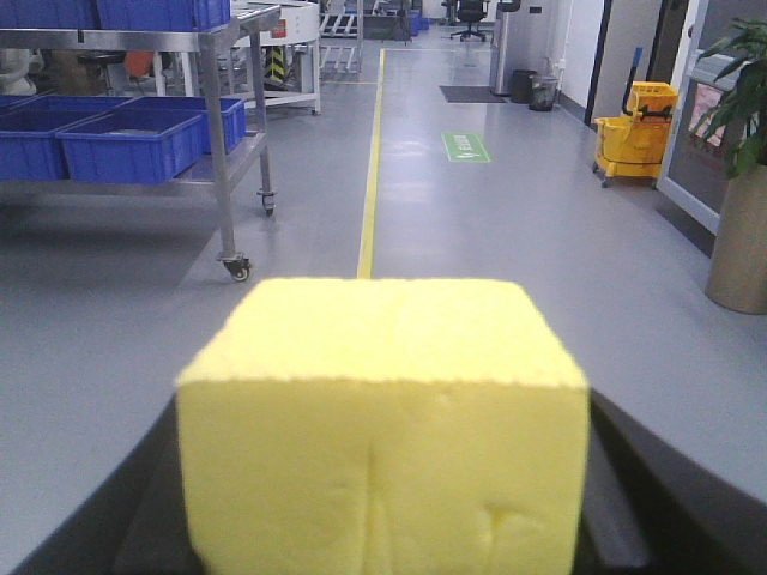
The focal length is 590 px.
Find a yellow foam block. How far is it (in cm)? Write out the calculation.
Position in the image: (384, 419)
Edge pixels: (180, 427), (586, 427)
Apparent span = 586 - 180 = 406 px
Physical span: about 5.3 cm
Depth = focal length * physical span / apparent span = 590 * 5.3 / 406 = 7.7 cm
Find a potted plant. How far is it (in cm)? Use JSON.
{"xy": [743, 204], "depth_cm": 190.9}
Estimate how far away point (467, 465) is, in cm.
7.8
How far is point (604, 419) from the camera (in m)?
0.102
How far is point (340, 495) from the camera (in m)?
0.080
